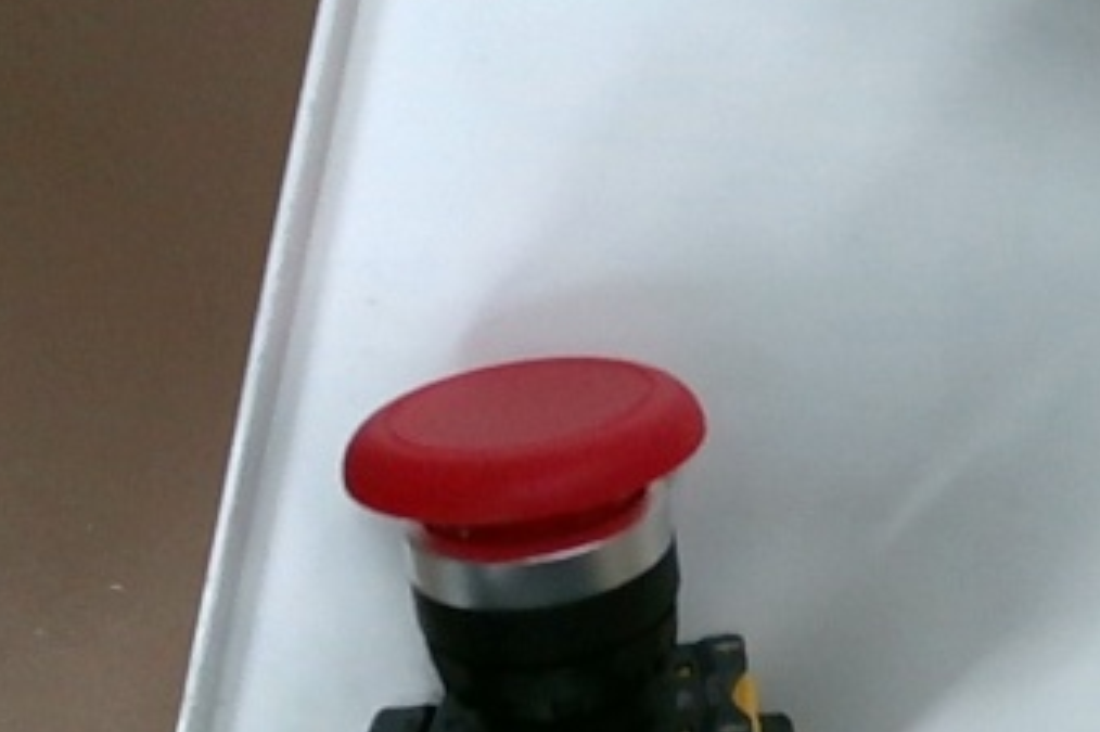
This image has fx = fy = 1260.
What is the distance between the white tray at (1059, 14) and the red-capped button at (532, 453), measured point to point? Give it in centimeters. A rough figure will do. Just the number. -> 8
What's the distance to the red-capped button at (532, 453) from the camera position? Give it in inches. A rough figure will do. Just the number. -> 5
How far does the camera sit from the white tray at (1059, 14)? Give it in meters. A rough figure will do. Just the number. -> 0.15
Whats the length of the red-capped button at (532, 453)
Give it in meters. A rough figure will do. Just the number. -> 0.04
